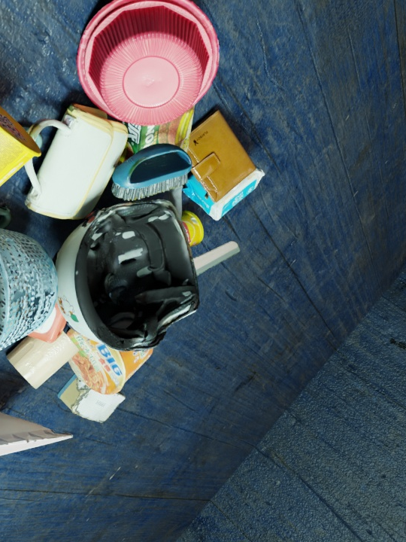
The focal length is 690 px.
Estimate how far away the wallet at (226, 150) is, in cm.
121.8
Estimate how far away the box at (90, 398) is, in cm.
149.5
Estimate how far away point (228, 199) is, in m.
1.26
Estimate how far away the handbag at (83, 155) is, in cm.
97.7
